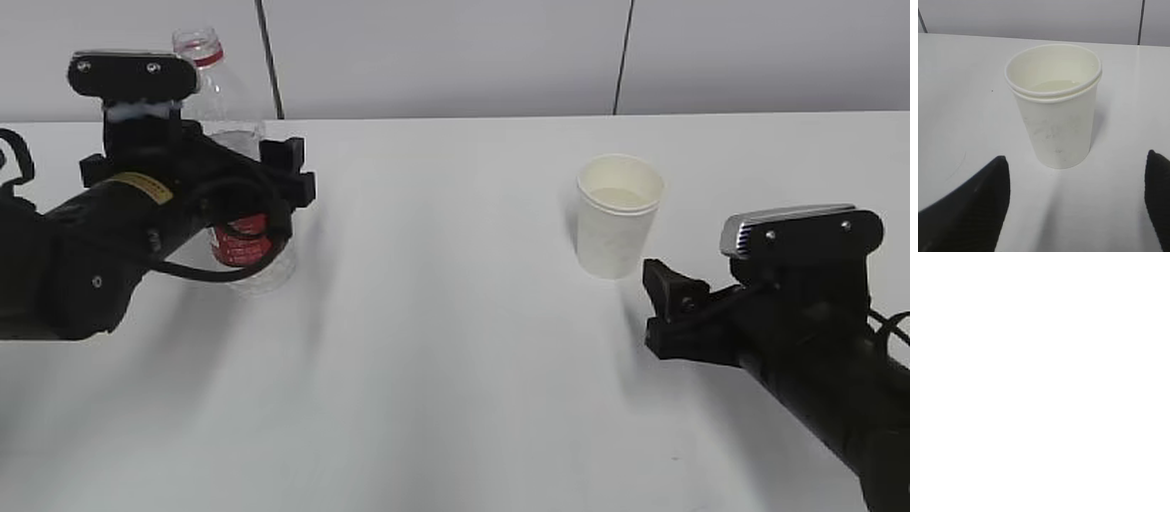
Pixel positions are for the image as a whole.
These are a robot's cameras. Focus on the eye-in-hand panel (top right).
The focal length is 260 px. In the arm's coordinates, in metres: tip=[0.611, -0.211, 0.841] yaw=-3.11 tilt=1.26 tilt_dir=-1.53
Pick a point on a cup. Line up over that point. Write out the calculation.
Cup: pixel (1055, 121)
Spot straight below the gripper: (1080, 245)
Error right in the image ≈ -0.016 m
Error up in the image ≈ 0.061 m
Image right, in the arm's axes = (cos(yaw), sin(yaw)) = (cos(-3.11), sin(-3.11)) = (-1.000, -0.032)
Image up, in the arm's axes = (-sin(yaw), cos(yaw)) = (0.032, -1.000)
Move = error right × image right + error up × image up = -0.016 × (-1.000, -0.032) + 0.061 × (0.032, -1.000) = (0.018, -0.060) m
Target = tip + move = (0.611, -0.211) + (0.018, -0.060) = (0.629, -0.271) m
Length of the move = √(0.018² + (-0.060)²) = 0.063 m
Lined up before the move (within 0.02 m)? 0.063 ≥ 0.02, so no
